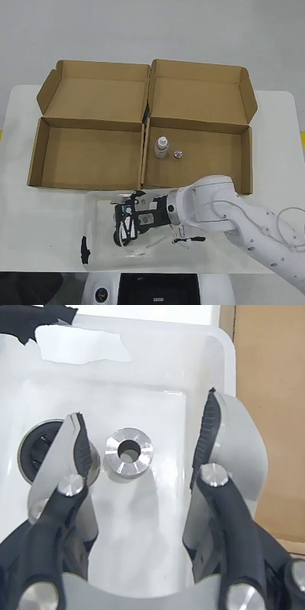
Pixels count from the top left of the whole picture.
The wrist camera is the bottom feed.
<question>what is distance of the silver bushing at <129, 453> to the camera
[cm]</question>
<answer>23.4cm</answer>
<question>Depth to the point at <123, 475>, please. [cm]</question>
<answer>22.0cm</answer>
<question>Now find how far the silver bushing at <129, 453> is from the point at <113, 429>. [cm]</question>
<answer>5.1cm</answer>
